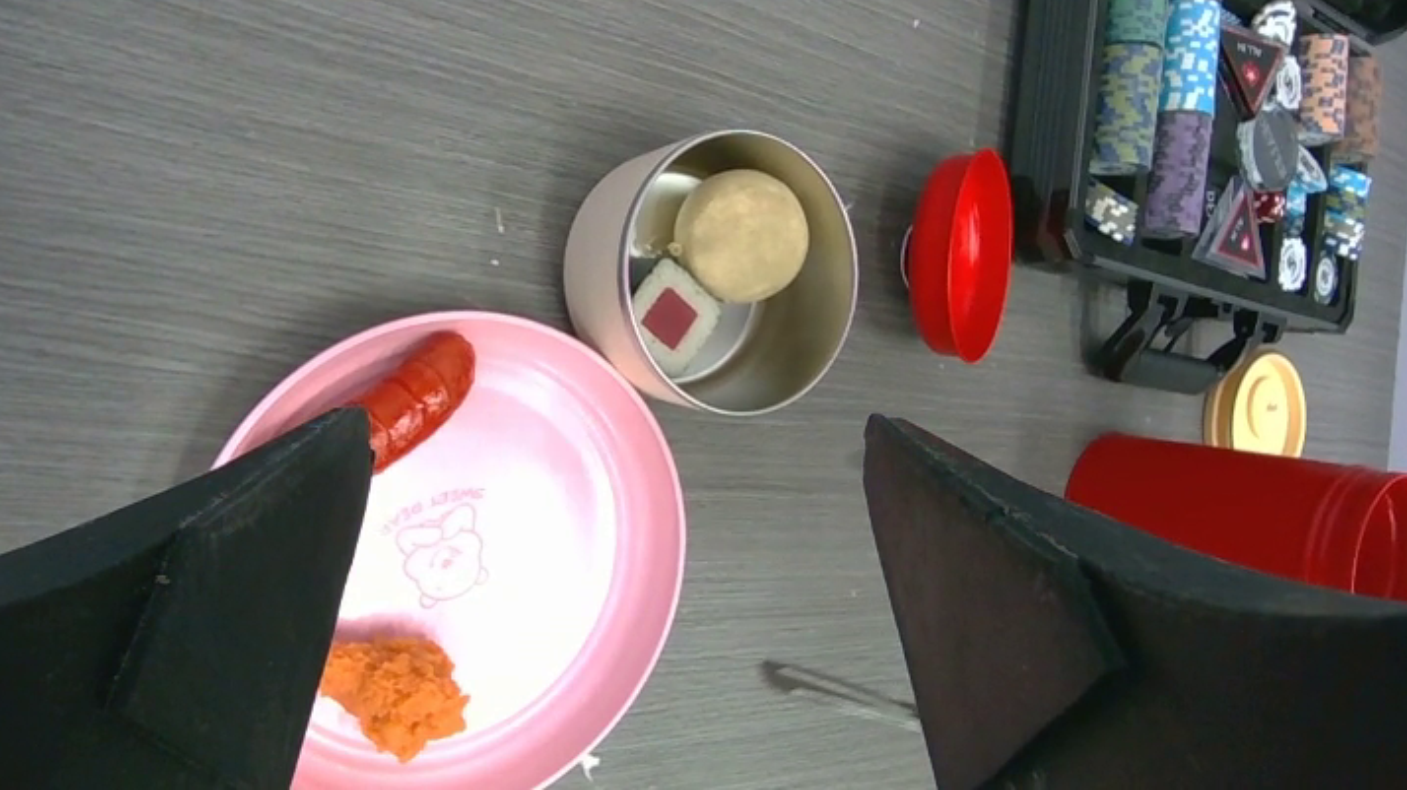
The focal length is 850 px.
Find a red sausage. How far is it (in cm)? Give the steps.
Position in the image: (410, 400)
Edge pixels: (392, 372), (438, 426)
Apparent size = √((438 − 392)² + (426 − 372)²) = 71 px
Actual size ≈ 2.6 cm
Distance = focal length × actual size ÷ apparent size = 850 × 2.6 ÷ 71 = 31.1 cm
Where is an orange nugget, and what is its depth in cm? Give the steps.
Position in the image: (387, 676)
Edge pixels: (355, 643), (447, 735)
Apparent size = √((447 − 355)² + (735 − 643)²) = 130 px
Actual size ≈ 4.9 cm
Distance = focal length × actual size ÷ apparent size = 850 × 4.9 ÷ 130 = 32.0 cm
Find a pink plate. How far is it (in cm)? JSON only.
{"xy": [521, 548], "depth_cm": 36.2}
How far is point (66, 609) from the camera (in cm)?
6.9
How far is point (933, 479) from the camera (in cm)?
11.4
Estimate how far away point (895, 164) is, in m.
0.467
